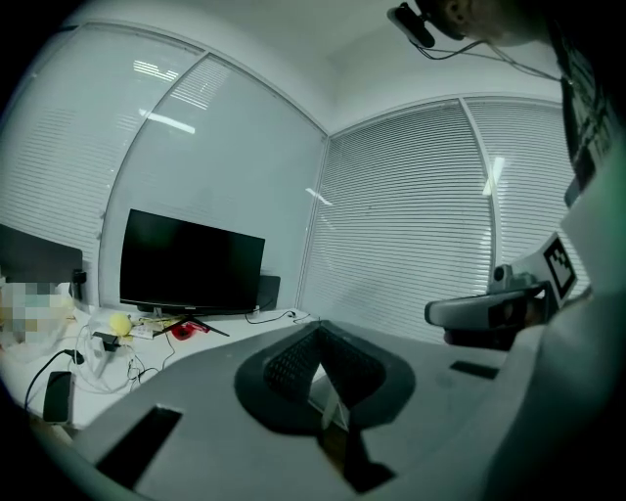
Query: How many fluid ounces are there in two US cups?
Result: 16 fluid ounces
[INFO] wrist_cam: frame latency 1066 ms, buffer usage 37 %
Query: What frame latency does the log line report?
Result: The log line reports a frame latency of 1066 ms.
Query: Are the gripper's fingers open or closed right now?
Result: The gripper looks closed, with its fingertips meeting.
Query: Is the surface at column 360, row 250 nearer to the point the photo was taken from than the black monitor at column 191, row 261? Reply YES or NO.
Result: NO
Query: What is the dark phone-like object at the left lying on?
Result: On the white desk
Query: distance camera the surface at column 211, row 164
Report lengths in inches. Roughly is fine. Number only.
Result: 24
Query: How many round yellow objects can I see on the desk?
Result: One
